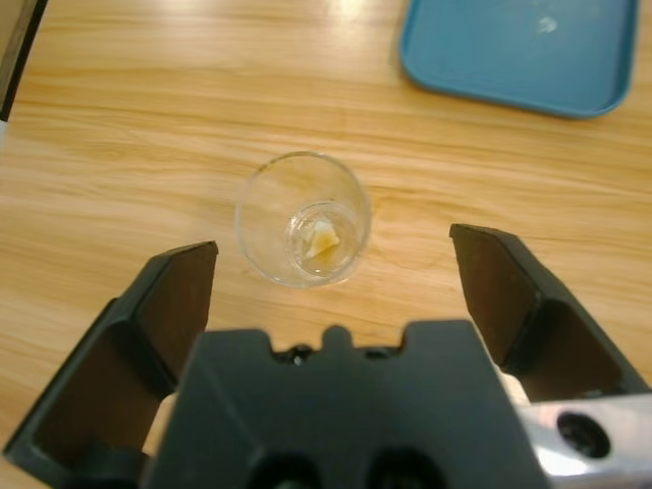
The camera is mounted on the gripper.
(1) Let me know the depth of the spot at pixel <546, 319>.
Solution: About 2.9 in
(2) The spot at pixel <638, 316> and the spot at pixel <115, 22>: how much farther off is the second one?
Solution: About 3.5 in
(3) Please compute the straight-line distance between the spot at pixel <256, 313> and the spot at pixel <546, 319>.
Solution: About 8.1 in
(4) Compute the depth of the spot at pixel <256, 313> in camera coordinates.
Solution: About 9.6 in
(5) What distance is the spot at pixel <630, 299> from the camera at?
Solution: About 8.1 in
